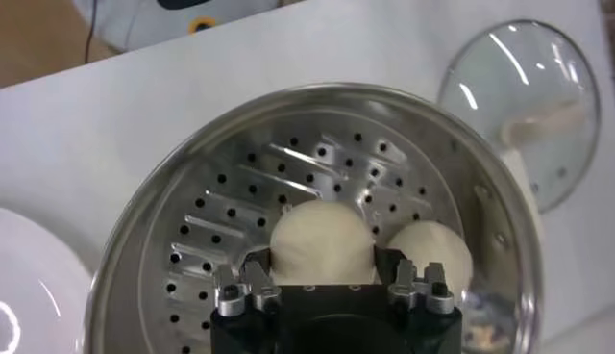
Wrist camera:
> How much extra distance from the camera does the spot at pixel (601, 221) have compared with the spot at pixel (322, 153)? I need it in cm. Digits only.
25.0
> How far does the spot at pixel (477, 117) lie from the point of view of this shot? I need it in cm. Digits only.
45.9
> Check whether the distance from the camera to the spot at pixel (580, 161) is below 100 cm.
Yes
